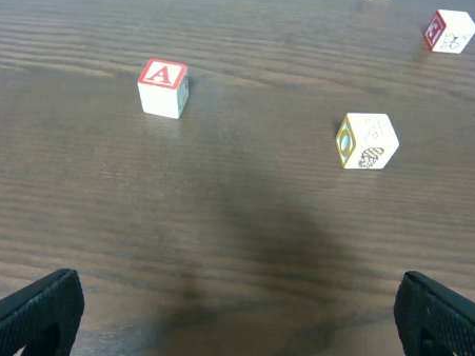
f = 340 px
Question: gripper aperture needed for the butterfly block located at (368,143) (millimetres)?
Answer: 44

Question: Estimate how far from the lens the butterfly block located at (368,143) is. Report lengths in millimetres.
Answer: 230

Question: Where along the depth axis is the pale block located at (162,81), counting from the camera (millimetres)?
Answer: 250

